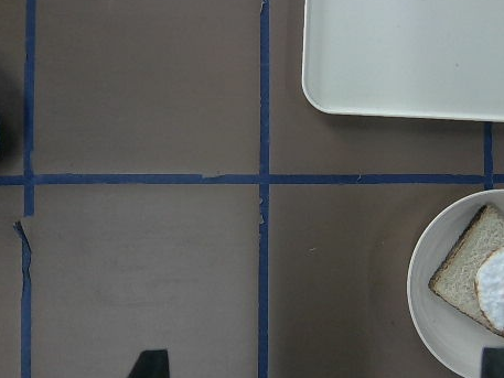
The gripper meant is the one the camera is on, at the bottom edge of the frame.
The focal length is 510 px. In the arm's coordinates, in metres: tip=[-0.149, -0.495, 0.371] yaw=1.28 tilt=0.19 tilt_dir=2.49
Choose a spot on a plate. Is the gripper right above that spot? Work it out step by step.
Plate: at (432, 321)
Where the gripper would land: (272, 258)
Gap right in the image ≈ 0.164 m
Gap up in the image ≈ -0.068 m
Image right, in the arm's axes = (cos(yaw), sin(yaw)) = (cos(1.28), sin(1.28)) = (0.287, 0.958)
Image up, in the arm's axes = (-sin(yaw), cos(yaw)) = (-0.958, 0.287)
Move = gap right × image right + gap up × image up = 0.164 × (0.287, 0.958) + (-0.068) × (-0.958, 0.287) = (0.112, 0.138) m
Target = tip + move = (-0.149, -0.495) + (0.112, 0.138) = (-0.037, -0.357) m
Distance to move = √(0.112² + 0.138²) = 0.178 m
Lined up (within 0.02 m)? 0.178 ≥ 0.02, so no
